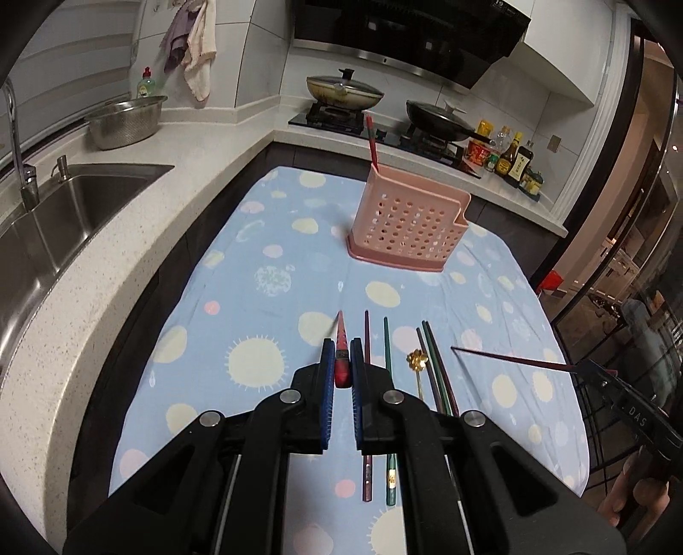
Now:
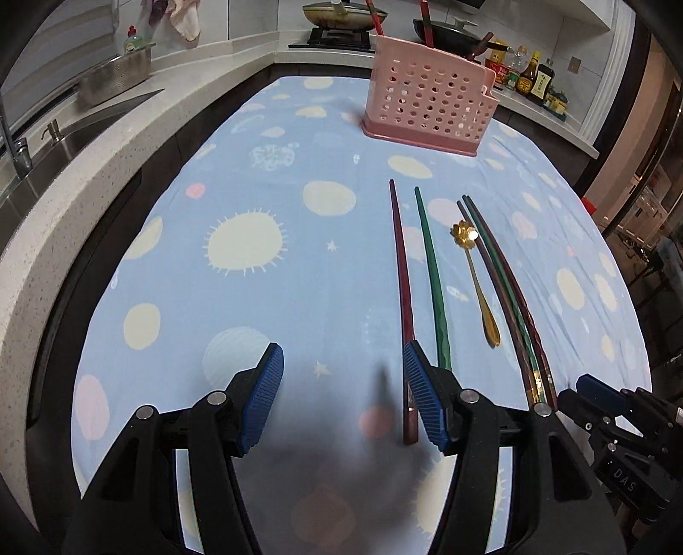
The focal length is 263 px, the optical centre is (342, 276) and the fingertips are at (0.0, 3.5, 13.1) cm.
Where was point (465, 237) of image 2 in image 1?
[417, 365]
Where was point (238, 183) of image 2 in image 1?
[247, 306]
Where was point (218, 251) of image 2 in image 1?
[237, 369]
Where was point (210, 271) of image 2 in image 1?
[232, 385]
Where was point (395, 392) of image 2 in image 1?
[358, 472]
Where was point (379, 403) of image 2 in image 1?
[347, 477]
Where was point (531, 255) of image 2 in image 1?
[471, 369]
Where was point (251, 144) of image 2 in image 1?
[255, 264]
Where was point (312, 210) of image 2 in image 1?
[305, 340]
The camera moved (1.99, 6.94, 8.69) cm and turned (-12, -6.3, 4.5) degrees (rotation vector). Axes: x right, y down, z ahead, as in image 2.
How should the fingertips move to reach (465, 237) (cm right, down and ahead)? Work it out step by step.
Same point in image 1: (417, 365)
Lens distortion: too large to triangulate
Depth by eye ≈ 21.6 cm
Right of the camera ≈ 11.1 cm
Down from the camera ≈ -3.5 cm
Offset = (right, down, depth) - fingertips = (11.1, -3.5, 21.6) - (0.0, 3.5, 13.1) = (11.1, -7.0, 8.5) cm
Between the fingers? no
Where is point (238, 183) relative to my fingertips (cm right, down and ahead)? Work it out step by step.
Same point in image 1: (247, 306)
Lens distortion: too large to triangulate
Depth by eye ≈ 23.2 cm
Right of the camera ≈ -10.2 cm
Down from the camera ≈ -9.1 cm
Offset = (right, down, depth) - fingertips = (-10.2, -9.1, 23.2) - (0.0, 3.5, 13.1) = (-10.2, -12.6, 10.1) cm
Between the fingers? no
